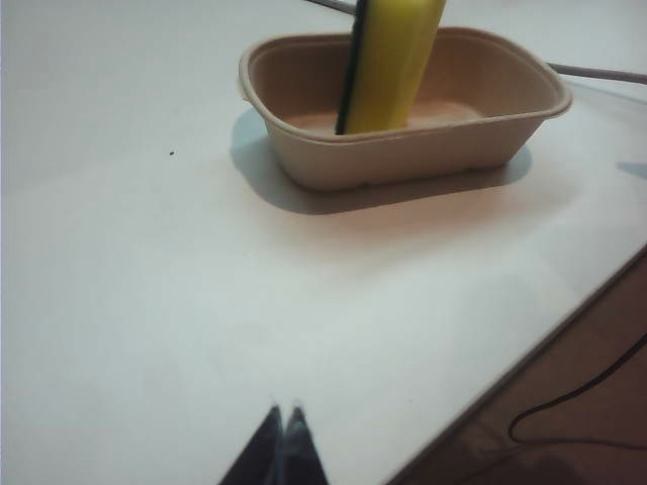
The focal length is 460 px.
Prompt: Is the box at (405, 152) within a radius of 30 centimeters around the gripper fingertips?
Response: yes

